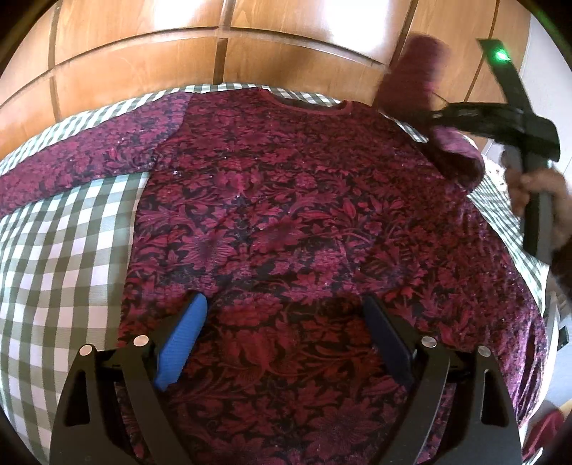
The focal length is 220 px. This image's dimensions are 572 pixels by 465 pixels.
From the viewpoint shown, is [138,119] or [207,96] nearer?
[138,119]

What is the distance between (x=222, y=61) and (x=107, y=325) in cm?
40.2

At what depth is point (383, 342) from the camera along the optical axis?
80 mm

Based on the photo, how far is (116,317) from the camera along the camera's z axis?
0.086 metres

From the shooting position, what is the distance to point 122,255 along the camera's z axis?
0.352ft

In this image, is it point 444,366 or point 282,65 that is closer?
point 444,366

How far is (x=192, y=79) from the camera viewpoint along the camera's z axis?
0.916 ft

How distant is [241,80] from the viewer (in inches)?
12.41

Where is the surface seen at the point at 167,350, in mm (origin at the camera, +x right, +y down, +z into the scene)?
(-41, 38, 61)

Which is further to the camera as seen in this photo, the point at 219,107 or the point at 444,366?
the point at 219,107

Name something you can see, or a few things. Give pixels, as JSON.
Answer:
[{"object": "checked cloth", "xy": [64, 229]}]

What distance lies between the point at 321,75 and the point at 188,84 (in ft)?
0.848

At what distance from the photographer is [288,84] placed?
0.352 metres

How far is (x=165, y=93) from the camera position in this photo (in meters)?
0.267

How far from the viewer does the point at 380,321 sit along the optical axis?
86 mm

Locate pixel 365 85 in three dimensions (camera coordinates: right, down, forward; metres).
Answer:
(0.182, -0.359, 0.395)

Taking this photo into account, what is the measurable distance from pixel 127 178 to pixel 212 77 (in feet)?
0.891

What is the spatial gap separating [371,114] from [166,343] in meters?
0.373
